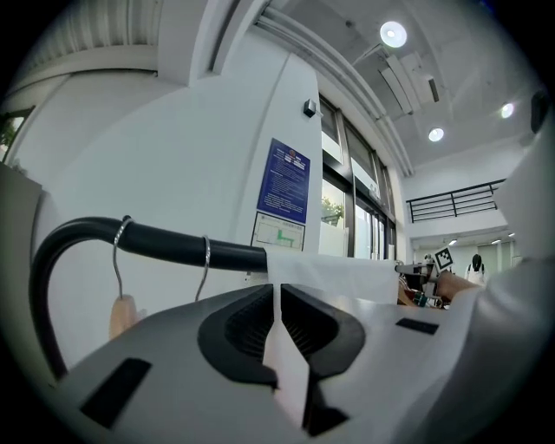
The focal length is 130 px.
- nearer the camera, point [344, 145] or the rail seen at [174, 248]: The rail seen at [174, 248]
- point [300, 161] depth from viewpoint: 0.78 meters
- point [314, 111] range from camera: 0.90 meters
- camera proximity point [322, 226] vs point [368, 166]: Point [322, 226]
